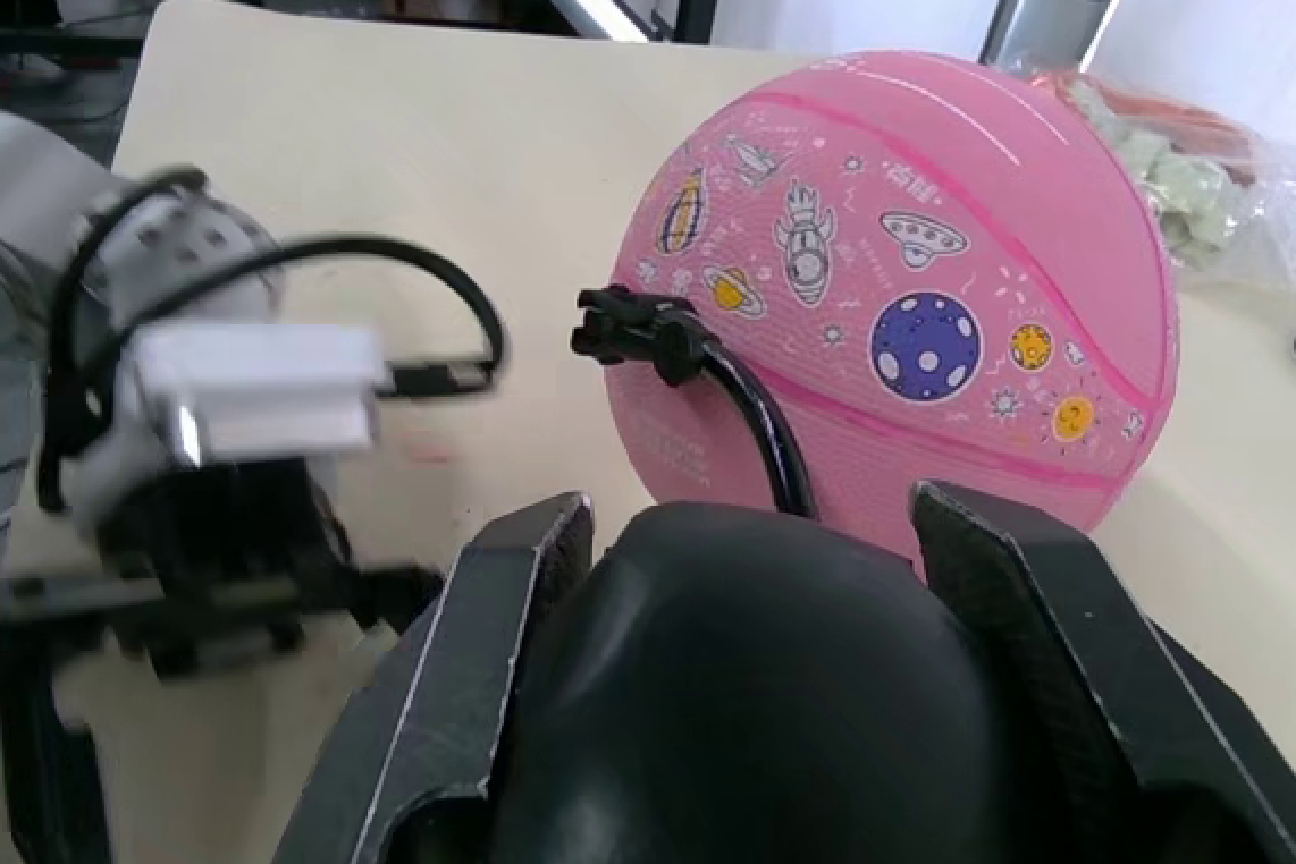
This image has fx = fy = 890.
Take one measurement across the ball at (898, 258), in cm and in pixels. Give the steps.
True size ≈ 14.9 cm
Opposite edges: (752, 91), (1112, 501)
Size in pixels = √((1112 − 752)² + (501 − 91)²) = 546 px
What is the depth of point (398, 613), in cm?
22.6
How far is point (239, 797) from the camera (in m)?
0.229
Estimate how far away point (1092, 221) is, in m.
0.220
